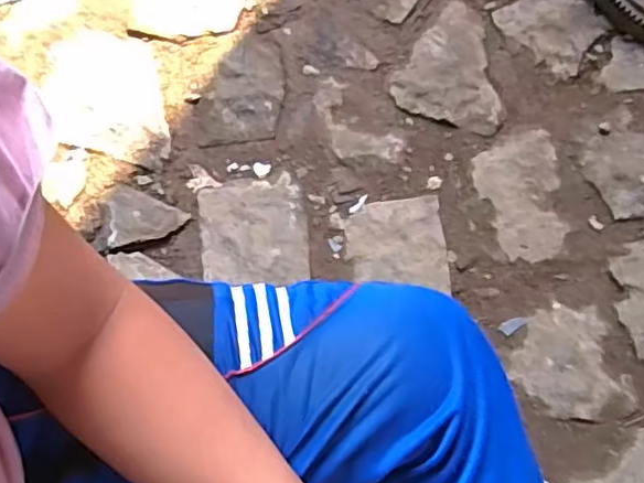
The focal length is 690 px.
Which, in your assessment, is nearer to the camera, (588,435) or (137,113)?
(588,435)

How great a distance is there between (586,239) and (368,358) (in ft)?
1.734

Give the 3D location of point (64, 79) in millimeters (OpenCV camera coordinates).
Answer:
(-357, -221, 955)

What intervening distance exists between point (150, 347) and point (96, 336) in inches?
1.32

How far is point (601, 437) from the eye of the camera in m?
0.848

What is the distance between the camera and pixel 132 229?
886 millimetres

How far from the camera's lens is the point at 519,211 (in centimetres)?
93.4

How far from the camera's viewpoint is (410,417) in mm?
509

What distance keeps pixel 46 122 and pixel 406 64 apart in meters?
0.708

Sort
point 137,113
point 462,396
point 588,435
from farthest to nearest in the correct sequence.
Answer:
point 137,113 → point 588,435 → point 462,396

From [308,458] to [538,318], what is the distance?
0.499 meters

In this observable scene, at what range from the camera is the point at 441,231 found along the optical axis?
3.028 feet

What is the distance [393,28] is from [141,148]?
0.393 m

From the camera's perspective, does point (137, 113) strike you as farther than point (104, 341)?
Yes

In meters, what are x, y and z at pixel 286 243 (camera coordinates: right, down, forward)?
(-0.048, 0.004, 0.906)

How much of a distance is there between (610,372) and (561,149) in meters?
0.305

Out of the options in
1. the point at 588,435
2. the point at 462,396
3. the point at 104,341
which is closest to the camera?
the point at 104,341

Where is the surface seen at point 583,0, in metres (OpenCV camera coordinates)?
(0.373, -0.341, 1.020)

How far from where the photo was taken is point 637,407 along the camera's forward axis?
85.5 centimetres

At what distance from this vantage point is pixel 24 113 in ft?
1.137

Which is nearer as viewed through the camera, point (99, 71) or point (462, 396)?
point (462, 396)

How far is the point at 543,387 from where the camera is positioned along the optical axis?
2.837 ft

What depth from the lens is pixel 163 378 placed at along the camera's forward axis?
42.3 centimetres
